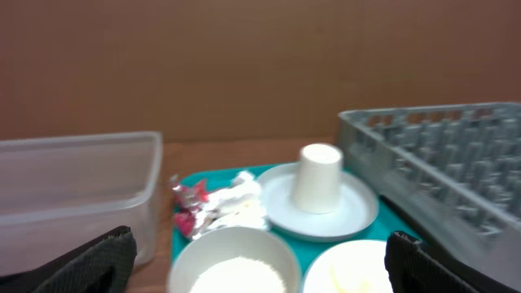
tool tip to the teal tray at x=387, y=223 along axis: 21.9cm
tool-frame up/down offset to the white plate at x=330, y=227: 18.8cm down
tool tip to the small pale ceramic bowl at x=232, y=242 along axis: 15.0cm
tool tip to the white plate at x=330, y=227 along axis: 21.0cm
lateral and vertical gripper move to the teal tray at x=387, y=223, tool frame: 18.0cm to the right and 19.0cm down
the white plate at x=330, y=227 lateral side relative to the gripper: Right
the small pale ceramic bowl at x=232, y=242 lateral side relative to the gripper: Left
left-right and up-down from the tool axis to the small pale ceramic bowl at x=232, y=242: 3.3cm to the left and 15.6cm down
